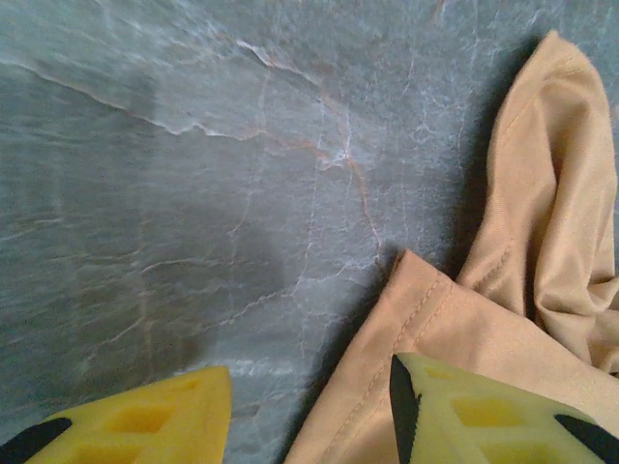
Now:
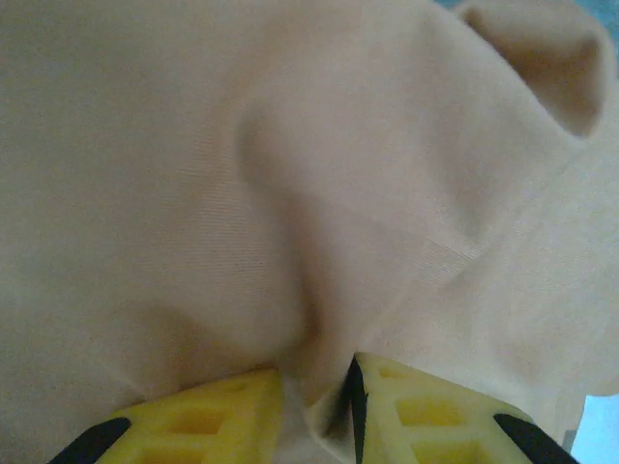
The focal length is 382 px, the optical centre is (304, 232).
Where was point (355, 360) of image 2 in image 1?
on the gripper
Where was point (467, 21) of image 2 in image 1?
out of view
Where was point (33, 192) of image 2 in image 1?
out of view
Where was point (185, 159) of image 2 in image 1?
out of view
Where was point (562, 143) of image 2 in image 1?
out of view
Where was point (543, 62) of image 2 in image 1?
out of view
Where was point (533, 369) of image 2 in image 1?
out of view
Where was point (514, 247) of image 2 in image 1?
out of view
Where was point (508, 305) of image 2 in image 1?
out of view
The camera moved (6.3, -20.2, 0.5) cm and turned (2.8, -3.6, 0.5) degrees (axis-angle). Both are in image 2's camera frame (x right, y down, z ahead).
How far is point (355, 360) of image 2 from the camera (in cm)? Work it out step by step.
Same point in image 1: it moves with the camera, so can't triangulate
Depth ≈ 8.8 cm
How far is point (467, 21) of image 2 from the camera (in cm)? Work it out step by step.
Same point in image 1: out of view, so can't triangulate
Depth ≈ 9.6 cm
